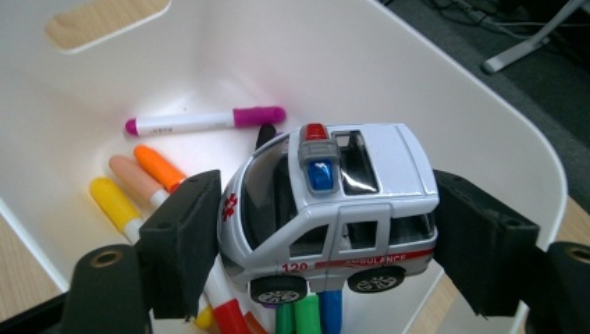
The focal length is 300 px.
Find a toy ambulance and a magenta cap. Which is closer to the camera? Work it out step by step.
Toy ambulance: at (330, 198), depth ≈ 7.4 cm
Magenta cap: at (255, 116), depth ≈ 27.1 cm
Depths: 7.4 < 27.1
Answer: toy ambulance
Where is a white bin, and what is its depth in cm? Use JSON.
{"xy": [326, 59], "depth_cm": 21.4}
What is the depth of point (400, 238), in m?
0.08
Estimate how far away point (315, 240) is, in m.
0.08
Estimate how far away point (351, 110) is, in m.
0.23
